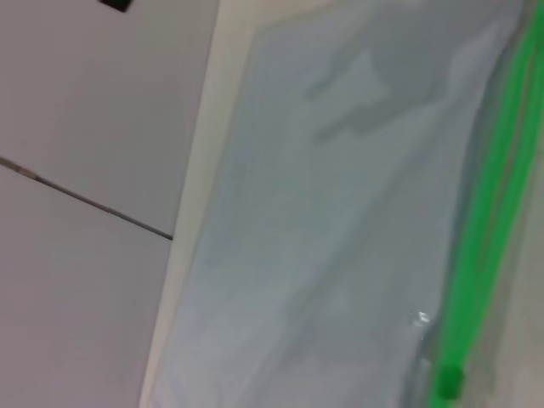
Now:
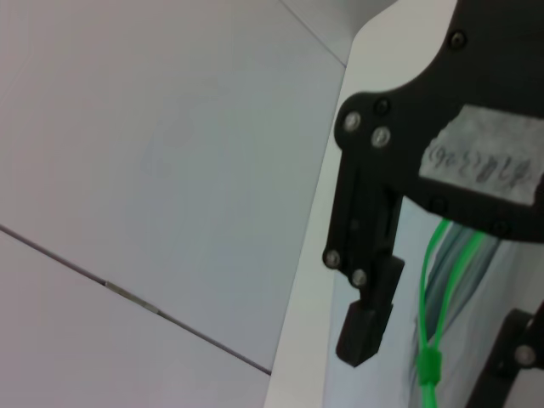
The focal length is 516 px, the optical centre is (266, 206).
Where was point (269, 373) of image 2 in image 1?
[170, 238]
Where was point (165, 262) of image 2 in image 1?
[37, 121]
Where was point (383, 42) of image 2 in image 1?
out of view
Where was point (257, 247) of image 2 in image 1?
[147, 106]
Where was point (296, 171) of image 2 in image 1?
[186, 19]
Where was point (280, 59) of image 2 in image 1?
out of view
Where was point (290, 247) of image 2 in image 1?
[185, 107]
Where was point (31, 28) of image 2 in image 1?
out of view
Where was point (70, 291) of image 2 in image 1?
out of view
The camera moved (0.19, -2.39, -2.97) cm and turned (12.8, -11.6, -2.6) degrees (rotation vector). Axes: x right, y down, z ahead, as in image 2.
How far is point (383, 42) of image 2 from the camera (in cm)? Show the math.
In image 1: out of view, so can't triangulate
Depth by eye ≈ 55.8 cm
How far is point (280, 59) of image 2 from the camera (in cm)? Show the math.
In image 1: out of view, so can't triangulate
Depth by eye ≈ 53.2 cm
